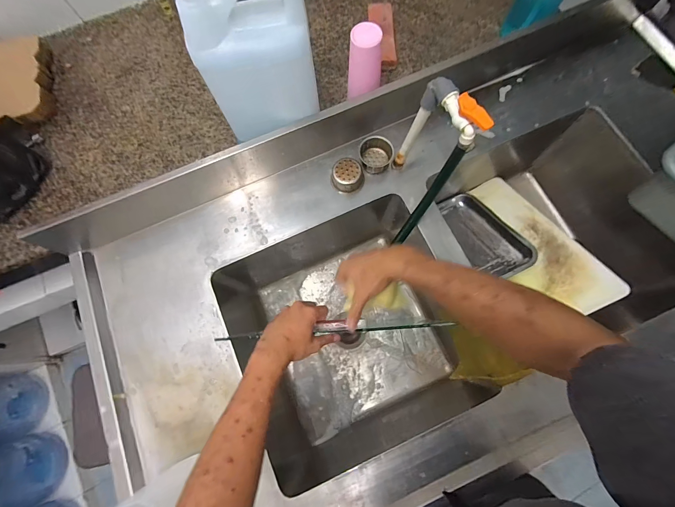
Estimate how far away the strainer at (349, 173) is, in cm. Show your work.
Endpoints: (347, 157), (347, 193)
True size ≈ 7.9 cm
Size in pixels = 193 - 157 = 36 px
Focal length ≈ 310 px
Distance from the camera = focal length * true size / size in pixels = 310 * 7.9 / 36 = 68.0 cm
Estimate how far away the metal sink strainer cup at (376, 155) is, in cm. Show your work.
Endpoints: (376, 135), (376, 174)
True size ≈ 8.7 cm
Size in pixels = 174 - 135 = 39 px
Distance from the camera = focal length * true size / size in pixels = 310 * 8.7 / 39 = 69.2 cm
